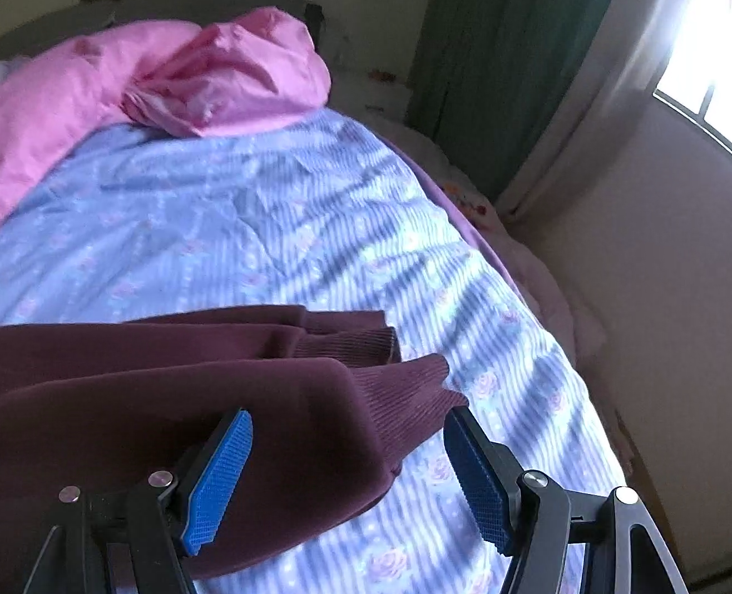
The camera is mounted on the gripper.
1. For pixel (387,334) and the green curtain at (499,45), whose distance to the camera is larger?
The green curtain at (499,45), I'd say.
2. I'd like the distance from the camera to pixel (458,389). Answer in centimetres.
Around 22.3 cm.
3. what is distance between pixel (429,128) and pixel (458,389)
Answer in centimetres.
Around 166.5 cm.
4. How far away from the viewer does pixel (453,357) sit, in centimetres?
24.3 cm.
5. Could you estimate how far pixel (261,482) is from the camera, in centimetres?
Somewhere near 11.6 cm.
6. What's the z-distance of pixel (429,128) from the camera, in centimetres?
It's roughly 158.3 cm from the lens.
